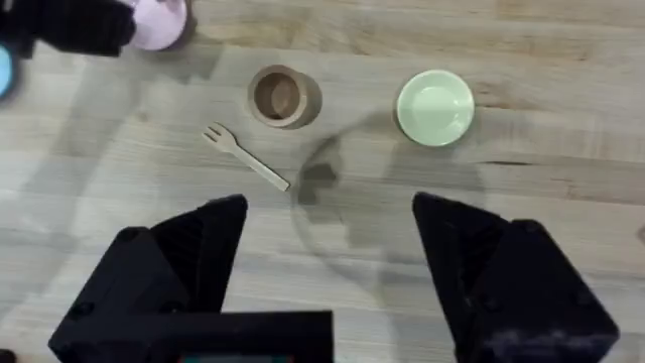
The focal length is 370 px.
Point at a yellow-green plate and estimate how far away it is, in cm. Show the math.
Pixel: (435, 104)
Opposite edges: (396, 107), (474, 107)
Size in pixels = 474 − 396 = 78 px
Physical size ≈ 8.1 cm
Depth = focal length × physical size ÷ size in pixels = 370 × 8.1 ÷ 78 = 38.4 cm
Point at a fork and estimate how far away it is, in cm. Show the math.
Pixel: (218, 135)
Opposite edges: (207, 129), (288, 183)
Size in pixels = √((288 − 207)² + (183 − 129)²) = 97 px
Physical size ≈ 11.0 cm
Depth = focal length × physical size ÷ size in pixels = 370 × 11.0 ÷ 97 = 42.0 cm
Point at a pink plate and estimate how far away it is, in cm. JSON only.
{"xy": [159, 14], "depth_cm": 37.7}
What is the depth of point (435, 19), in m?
0.392
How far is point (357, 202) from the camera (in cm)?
41.3
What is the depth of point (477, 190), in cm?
40.4
